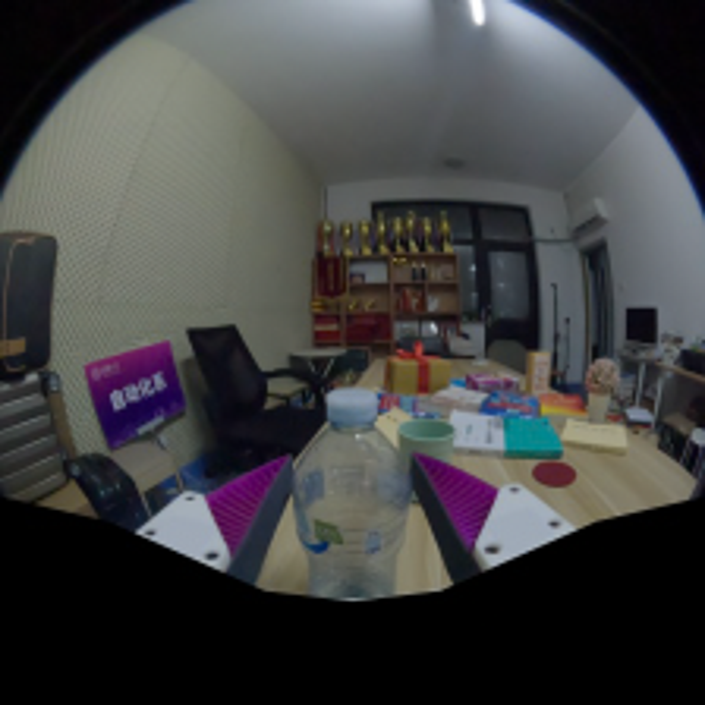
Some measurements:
distance from the surface at (253, 366) to the purple sign @ (136, 388)? Report lengths in feet. Answer: My estimate is 2.5 feet.
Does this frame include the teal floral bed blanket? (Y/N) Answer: N
Point to a black office chair. Answer: (237, 372)
At which pixel can you see a shelf, and how far away, in feet? Answer: (394, 291), 10.8 feet
